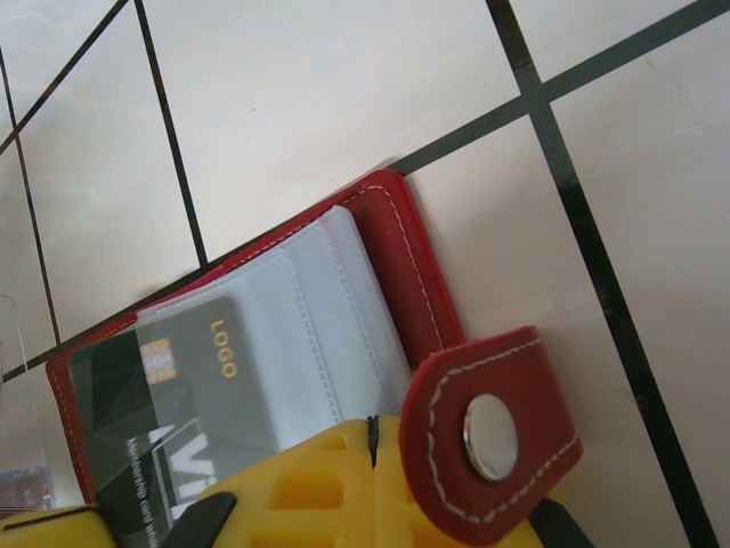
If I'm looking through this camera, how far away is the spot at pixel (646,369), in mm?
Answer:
76 millimeters.
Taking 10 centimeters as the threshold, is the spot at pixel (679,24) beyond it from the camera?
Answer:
No.
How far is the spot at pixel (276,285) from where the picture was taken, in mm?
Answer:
Roughly 109 millimeters.
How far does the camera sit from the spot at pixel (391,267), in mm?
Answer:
Approximately 97 millimeters.
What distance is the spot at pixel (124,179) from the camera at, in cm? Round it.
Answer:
Its depth is about 16 centimeters.
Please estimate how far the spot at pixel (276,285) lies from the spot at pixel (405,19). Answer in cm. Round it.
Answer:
My estimate is 7 centimeters.
